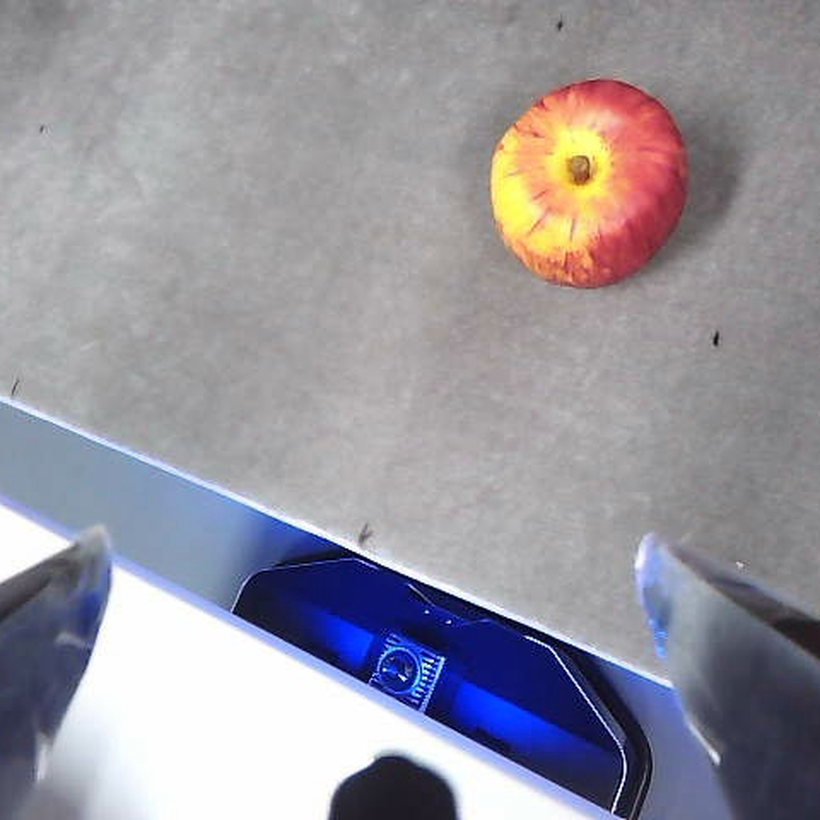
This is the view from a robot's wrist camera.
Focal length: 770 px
Are the gripper and the apple at (588, 183) aligned to within 2 inches?
Answer:
no
Give the depth of the apple at (588, 183) relative to the camera. Roughly is fine.
Answer:
approximately 11 inches
